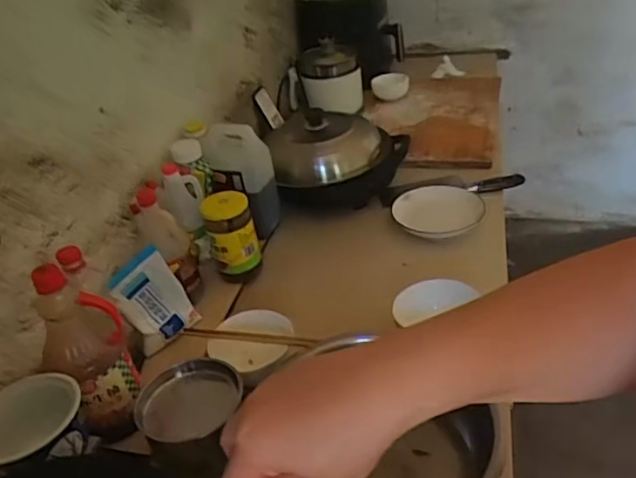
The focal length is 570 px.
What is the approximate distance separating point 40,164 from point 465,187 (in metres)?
0.804

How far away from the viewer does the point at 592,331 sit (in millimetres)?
319

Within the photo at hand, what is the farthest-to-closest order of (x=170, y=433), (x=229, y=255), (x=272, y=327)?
(x=229, y=255)
(x=272, y=327)
(x=170, y=433)

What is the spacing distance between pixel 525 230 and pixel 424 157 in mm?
1081

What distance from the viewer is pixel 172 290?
3.093ft

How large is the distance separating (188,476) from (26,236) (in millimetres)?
368

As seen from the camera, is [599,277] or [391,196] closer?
[599,277]

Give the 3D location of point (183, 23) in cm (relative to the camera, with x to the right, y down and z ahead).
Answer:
(-26.8, -42.9, 113.6)

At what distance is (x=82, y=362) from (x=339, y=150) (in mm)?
679

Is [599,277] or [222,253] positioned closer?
[599,277]

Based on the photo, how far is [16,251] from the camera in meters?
0.728

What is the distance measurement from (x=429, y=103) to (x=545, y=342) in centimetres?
142.4

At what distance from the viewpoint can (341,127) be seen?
1219mm

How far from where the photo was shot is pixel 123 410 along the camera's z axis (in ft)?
2.503

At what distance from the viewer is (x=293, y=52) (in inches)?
71.52

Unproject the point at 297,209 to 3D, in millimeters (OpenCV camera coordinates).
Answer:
(-43, -62, 1210)

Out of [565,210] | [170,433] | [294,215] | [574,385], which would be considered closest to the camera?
[574,385]

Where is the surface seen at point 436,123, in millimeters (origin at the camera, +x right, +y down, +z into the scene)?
(302, -293, 1451)

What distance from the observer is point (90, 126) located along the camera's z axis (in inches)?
34.07

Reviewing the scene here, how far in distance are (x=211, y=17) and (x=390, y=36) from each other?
832 mm

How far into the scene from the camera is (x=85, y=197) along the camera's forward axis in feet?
2.809

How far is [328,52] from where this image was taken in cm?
165.1

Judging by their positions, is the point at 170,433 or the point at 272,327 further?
the point at 272,327
